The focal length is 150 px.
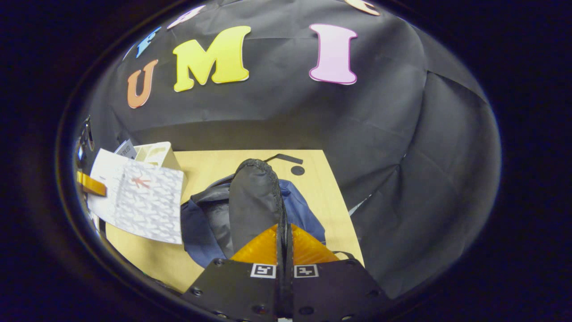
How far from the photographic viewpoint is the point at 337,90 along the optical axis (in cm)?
41.8

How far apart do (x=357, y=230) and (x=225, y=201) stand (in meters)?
0.916

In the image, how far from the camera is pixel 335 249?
1.221 feet

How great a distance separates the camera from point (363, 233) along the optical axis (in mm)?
822

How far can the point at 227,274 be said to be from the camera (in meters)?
0.057

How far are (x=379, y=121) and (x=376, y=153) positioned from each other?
0.578 feet

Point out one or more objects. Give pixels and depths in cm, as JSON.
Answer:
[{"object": "tabletop", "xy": [312, 187], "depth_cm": 54.3}, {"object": "navy bag", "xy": [201, 223], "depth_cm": 38.3}, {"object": "black strap", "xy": [284, 158], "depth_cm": 64.8}]

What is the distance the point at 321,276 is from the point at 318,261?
18mm

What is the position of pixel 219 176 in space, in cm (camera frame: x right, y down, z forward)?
(-25.9, 0.9, 56.7)

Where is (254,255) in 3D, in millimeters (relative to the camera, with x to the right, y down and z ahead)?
(-19, 63, 86)

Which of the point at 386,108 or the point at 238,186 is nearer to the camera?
the point at 238,186

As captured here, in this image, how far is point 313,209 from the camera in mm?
480

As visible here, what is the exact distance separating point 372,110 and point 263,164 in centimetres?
53.4

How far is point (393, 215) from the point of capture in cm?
59.9

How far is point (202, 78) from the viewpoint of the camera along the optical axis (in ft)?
1.296

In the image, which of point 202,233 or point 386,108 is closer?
point 202,233

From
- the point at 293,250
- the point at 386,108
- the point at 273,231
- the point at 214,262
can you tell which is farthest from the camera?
the point at 386,108

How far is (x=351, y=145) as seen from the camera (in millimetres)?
597
